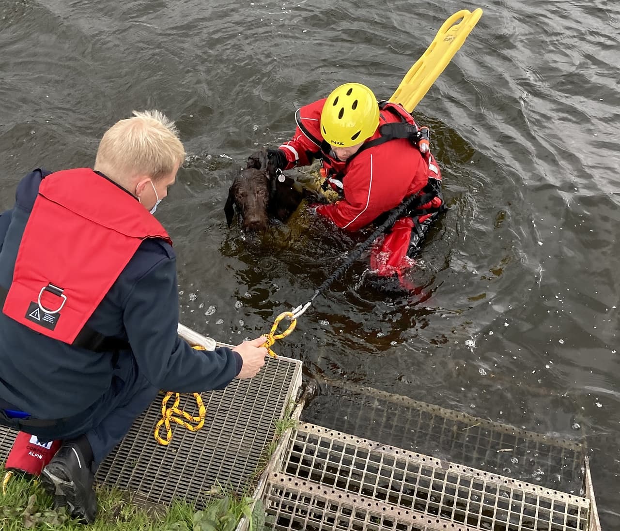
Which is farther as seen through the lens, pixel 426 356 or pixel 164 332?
pixel 426 356

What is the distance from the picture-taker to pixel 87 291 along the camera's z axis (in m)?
2.14

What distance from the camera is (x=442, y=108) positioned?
732 centimetres

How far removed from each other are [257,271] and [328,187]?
1363 mm

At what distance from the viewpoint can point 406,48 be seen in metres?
8.19

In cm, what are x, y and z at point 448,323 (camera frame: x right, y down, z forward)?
(143, 59, 500)

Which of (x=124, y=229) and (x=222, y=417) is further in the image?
(x=222, y=417)

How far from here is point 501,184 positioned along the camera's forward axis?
6.28 meters

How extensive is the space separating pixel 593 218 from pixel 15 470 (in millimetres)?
6261

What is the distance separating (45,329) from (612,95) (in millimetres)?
8312

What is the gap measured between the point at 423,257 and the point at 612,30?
20.8 ft

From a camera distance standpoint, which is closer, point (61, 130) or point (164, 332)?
point (164, 332)

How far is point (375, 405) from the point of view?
4.14 m

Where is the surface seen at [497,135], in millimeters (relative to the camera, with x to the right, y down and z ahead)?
(2689, -1866, 6965)

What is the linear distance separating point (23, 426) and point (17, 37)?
316 inches

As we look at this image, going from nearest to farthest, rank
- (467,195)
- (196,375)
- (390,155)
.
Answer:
(196,375) → (390,155) → (467,195)

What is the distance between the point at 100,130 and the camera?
6.79 m

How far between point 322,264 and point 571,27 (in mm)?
6834

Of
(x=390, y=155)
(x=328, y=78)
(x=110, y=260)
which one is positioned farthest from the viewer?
(x=328, y=78)

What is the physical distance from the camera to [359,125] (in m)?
4.42

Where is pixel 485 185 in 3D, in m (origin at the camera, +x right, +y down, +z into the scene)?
(2.27, -1.04, 6.27)

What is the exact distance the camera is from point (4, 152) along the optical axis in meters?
6.53

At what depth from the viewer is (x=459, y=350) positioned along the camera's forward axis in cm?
476
